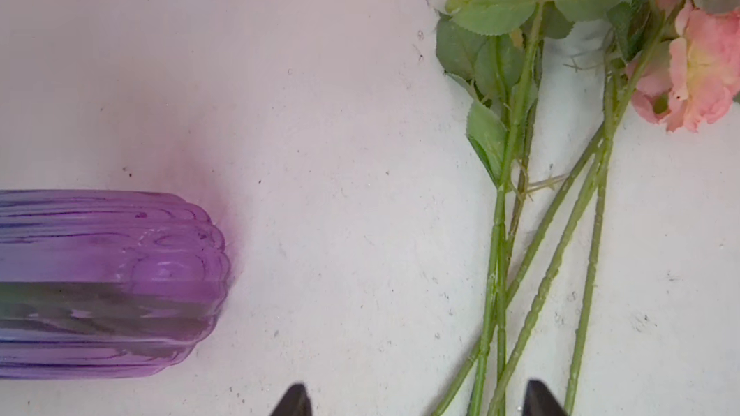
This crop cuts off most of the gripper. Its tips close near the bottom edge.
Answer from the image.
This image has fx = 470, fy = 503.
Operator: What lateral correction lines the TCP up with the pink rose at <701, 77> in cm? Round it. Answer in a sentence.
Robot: Seen from the wrist camera, the pink rose at <701, 77> is offset from the fingertips by 16cm right.
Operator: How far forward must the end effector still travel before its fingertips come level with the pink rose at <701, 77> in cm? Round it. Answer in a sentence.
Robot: To be level with the pink rose at <701, 77>, the gripper must still advance 17cm.
